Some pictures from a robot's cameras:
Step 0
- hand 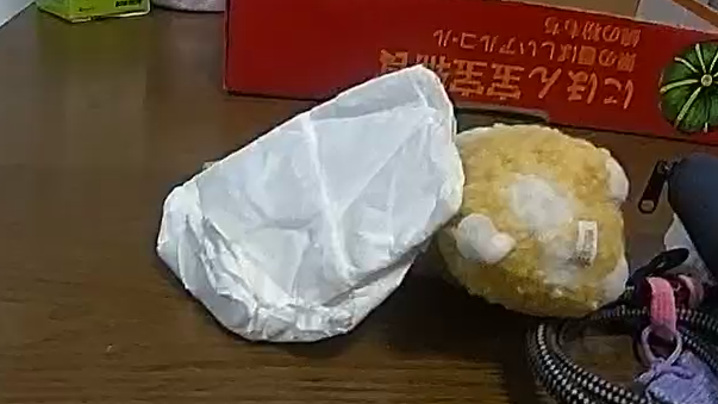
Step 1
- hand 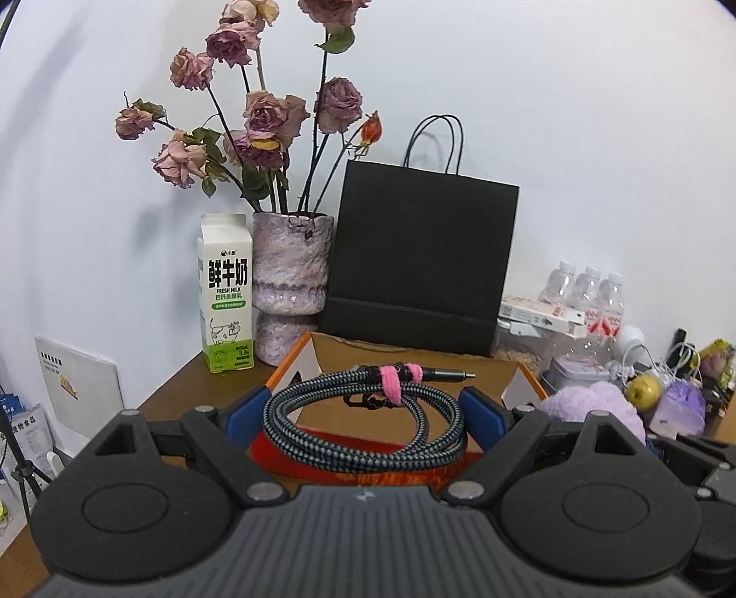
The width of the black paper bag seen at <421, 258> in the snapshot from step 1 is 9.9 inches.
